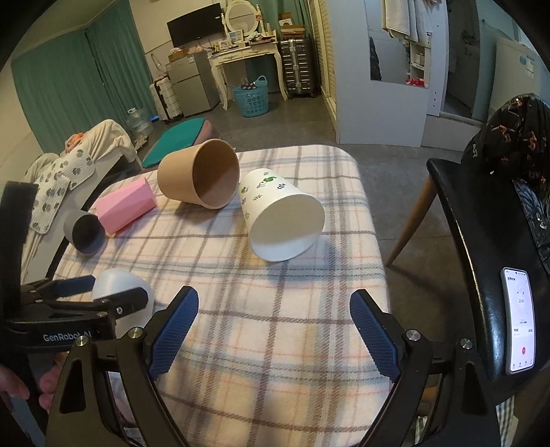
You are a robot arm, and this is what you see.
> Find the depth of the spot at pixel (169, 76). [meters]
About 1.94 metres.
> Find the depth of the spot at pixel (387, 135). [meters]
About 1.15 metres.
> Find the depth of the spot at pixel (245, 52). [meters]
About 1.65 metres.
> Find the depth of the spot at pixel (431, 116). [meters]
About 0.97 metres.
> Find the depth of the spot at pixel (182, 94). [meters]
About 2.08 metres.
